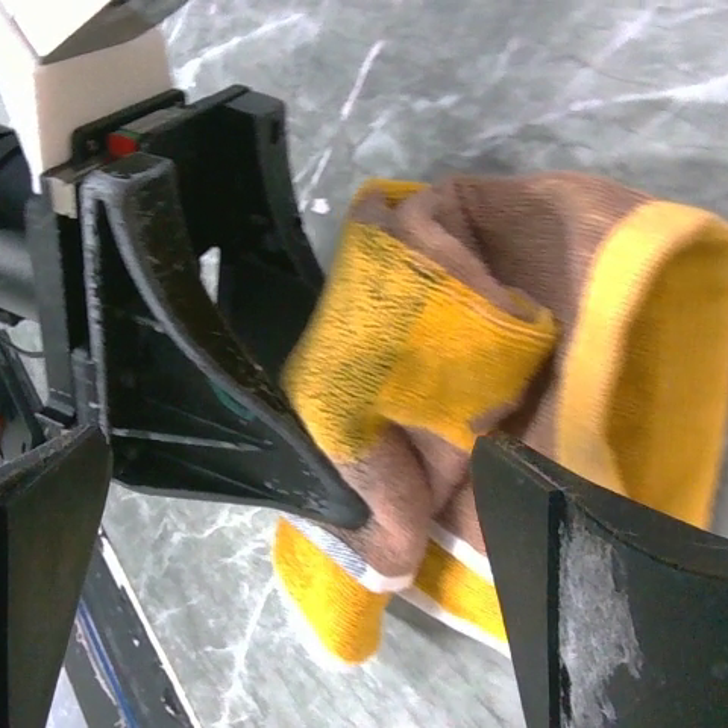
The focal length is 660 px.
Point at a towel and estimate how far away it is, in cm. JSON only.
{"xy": [528, 311], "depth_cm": 15.6}
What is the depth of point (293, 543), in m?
0.225
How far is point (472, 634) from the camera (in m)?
0.204
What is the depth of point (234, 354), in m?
0.177
